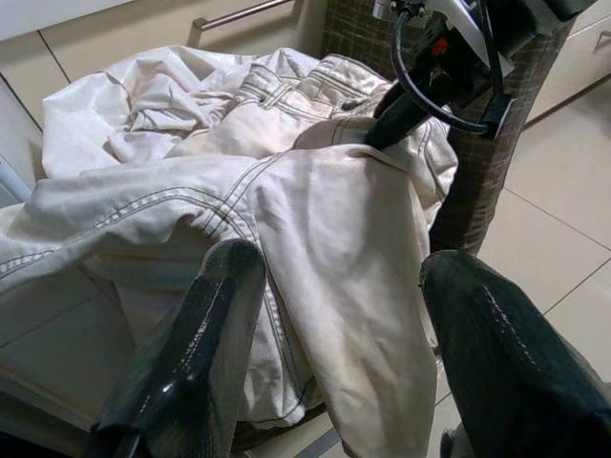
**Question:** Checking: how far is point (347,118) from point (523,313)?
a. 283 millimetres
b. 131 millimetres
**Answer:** a. 283 millimetres

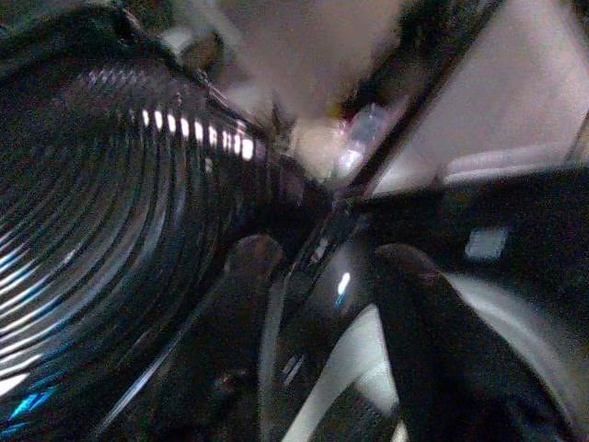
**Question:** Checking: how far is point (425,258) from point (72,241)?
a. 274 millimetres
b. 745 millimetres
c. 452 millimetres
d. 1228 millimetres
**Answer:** c. 452 millimetres

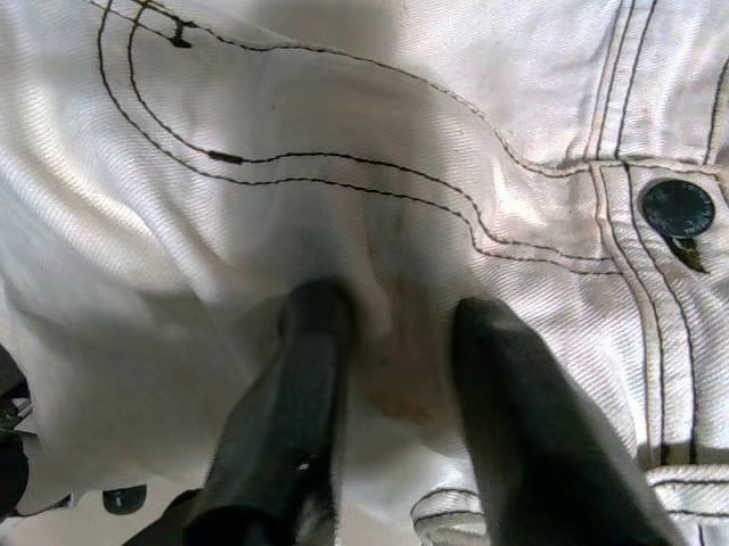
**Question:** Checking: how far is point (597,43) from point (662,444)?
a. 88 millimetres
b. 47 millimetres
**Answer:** a. 88 millimetres

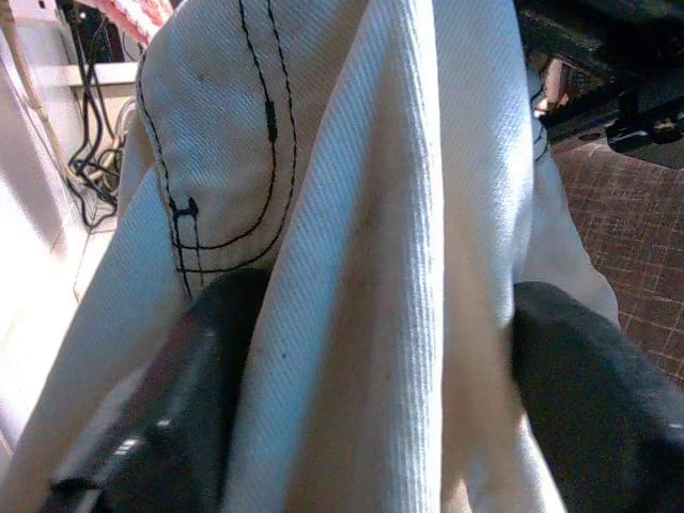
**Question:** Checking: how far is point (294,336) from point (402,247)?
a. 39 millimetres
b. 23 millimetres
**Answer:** b. 23 millimetres

